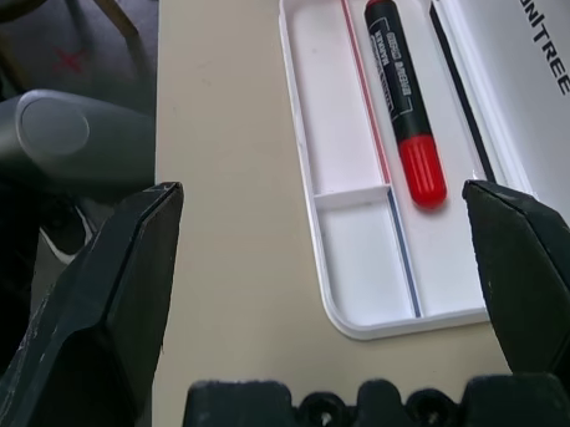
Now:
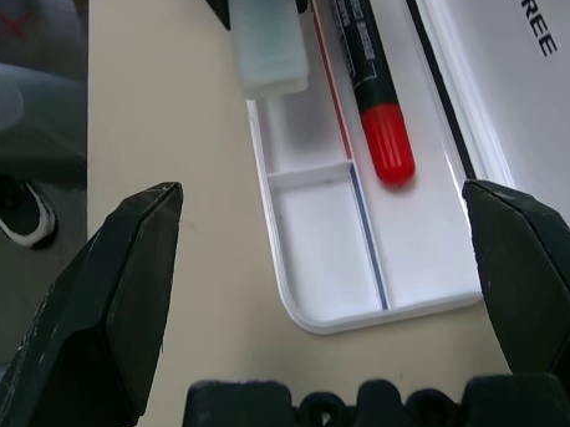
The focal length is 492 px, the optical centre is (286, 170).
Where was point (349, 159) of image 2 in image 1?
[386, 183]
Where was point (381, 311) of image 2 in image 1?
[415, 319]
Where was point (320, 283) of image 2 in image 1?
[360, 293]
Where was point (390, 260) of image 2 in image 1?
[423, 275]
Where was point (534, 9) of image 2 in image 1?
[553, 53]
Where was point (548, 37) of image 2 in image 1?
[565, 78]
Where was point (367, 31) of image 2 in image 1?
[404, 70]
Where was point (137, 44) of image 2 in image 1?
[199, 79]
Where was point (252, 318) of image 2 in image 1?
[298, 323]
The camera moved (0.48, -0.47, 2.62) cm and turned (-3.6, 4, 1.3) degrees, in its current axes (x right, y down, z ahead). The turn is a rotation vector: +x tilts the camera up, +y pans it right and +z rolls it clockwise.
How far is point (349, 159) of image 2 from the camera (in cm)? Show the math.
In image 1: (386, 183)
Lens distortion: small
With the camera's turn undone = (386, 183) rotated by (3.6, -4, -1.3) degrees = (351, 150)
Disparity in y = 150 − 159 = -9 px, too small to triangulate
Depth by eye ≈ 20.3 cm
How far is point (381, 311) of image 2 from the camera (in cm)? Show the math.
In image 1: (415, 319)
Lens distortion: small
With the camera's turn undone = (415, 319) rotated by (3.6, -4, -1.3) degrees = (380, 281)
Disparity in y = 281 − 311 = -30 px
Pixels from centre = 281 − 170 = 111 px
Depth = (focal length × move down − pixels from centre × move ahead) / disparity = (492 × (-0.47) − 111 × 2.62) / (-30) = (-231.24 − 290.82) / (-30) = -522.06 / (-30) = 17.4 cm
